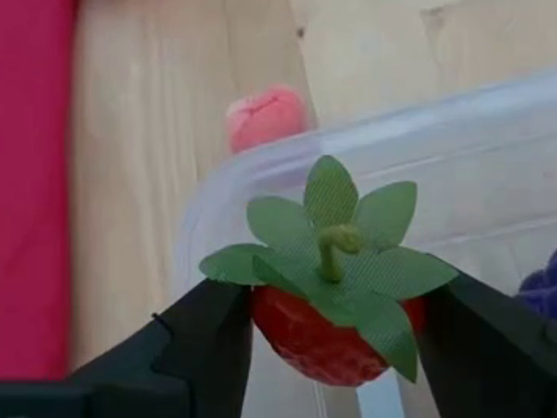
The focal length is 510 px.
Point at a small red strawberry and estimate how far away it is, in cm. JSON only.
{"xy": [340, 282], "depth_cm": 8.4}
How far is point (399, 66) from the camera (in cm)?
18.4
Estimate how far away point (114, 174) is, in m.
0.20
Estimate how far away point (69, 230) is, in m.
0.19
